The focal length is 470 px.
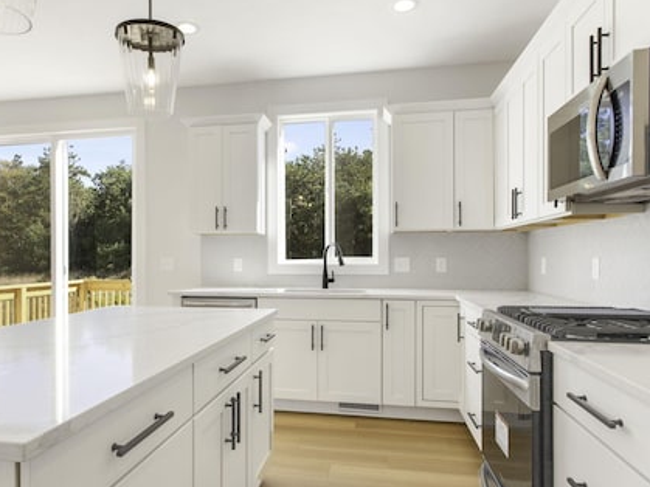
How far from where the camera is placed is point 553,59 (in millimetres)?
2535

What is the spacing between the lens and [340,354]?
3.55 m

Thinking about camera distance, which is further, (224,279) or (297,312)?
(224,279)

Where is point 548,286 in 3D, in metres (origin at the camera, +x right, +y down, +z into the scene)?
(1.56, 0.30, 3.54)

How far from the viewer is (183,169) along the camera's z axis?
4382 millimetres

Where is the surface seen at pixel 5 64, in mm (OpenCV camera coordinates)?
(-2653, -1486, 3702)

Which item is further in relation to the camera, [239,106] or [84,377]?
[239,106]

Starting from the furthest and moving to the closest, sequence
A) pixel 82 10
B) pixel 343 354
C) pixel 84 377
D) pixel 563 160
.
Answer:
pixel 343 354, pixel 82 10, pixel 563 160, pixel 84 377

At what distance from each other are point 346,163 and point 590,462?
326cm

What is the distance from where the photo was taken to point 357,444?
3.07 metres

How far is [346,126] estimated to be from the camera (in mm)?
4310

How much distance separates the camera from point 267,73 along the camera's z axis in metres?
4.12

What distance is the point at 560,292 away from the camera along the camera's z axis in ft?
10.9

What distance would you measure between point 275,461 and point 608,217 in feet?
7.46

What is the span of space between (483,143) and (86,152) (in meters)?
3.73

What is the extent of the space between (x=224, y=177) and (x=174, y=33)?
2.12 m

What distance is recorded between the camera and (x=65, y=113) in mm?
4543

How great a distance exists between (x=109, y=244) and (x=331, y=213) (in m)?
2.26

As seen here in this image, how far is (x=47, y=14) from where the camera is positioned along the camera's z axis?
2.95 meters

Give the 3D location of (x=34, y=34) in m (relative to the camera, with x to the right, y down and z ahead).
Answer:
(-2.08, -1.49, 3.21)

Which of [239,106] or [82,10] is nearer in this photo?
[82,10]

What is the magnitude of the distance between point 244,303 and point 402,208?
56.9 inches

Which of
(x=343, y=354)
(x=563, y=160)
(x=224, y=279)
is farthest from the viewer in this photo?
(x=224, y=279)
